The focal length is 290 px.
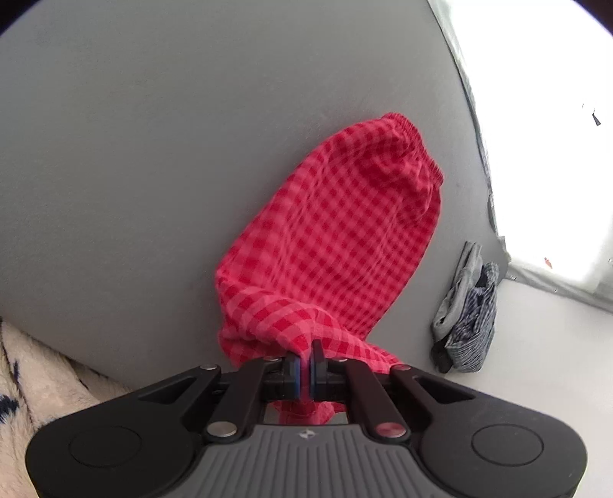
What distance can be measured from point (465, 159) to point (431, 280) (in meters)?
0.278

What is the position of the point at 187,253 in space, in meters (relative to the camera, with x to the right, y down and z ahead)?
(-0.087, -0.019, 0.199)

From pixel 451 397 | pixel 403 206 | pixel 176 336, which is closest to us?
pixel 451 397

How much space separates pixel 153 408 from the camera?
0.209 feet

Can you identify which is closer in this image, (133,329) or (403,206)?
(133,329)

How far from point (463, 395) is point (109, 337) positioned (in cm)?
21.6

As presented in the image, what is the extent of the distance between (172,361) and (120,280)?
83 mm

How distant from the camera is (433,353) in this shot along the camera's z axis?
2.206 ft

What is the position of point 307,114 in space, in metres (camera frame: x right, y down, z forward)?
(0.002, -0.149, 0.230)

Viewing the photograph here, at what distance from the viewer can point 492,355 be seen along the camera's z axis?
2.570 ft

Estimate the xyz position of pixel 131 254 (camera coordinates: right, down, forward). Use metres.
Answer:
(-0.119, -0.017, 0.169)

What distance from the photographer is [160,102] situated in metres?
0.148

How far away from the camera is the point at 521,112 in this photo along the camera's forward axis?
14.93 inches

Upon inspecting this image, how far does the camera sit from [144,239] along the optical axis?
17.3 cm

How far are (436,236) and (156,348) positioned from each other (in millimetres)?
483

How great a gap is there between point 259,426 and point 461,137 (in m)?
0.625

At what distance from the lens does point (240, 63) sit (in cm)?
17.2

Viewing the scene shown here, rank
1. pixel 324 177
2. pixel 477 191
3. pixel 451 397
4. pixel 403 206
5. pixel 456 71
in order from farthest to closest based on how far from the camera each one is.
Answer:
1. pixel 477 191
2. pixel 456 71
3. pixel 403 206
4. pixel 324 177
5. pixel 451 397

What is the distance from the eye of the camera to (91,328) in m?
0.160

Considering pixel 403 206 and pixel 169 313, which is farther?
pixel 403 206

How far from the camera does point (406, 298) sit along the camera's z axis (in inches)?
18.33

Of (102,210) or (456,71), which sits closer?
(102,210)

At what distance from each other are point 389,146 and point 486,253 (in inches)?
28.89
